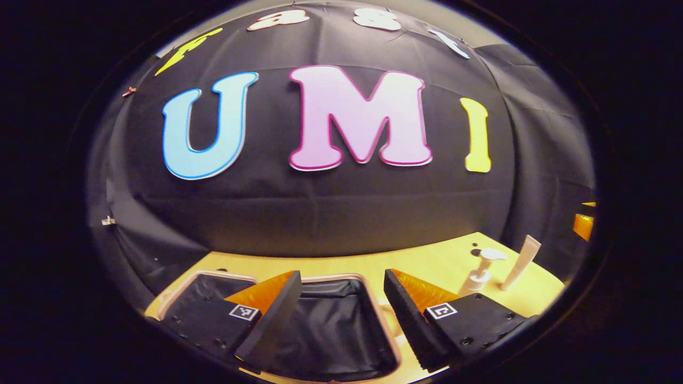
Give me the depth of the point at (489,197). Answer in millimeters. 486mm
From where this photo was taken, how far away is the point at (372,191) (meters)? 0.423m
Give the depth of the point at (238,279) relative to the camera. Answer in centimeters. 32.5cm
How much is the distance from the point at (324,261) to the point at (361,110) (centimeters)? 49.8cm
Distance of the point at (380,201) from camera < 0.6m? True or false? true
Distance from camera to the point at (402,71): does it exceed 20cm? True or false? true
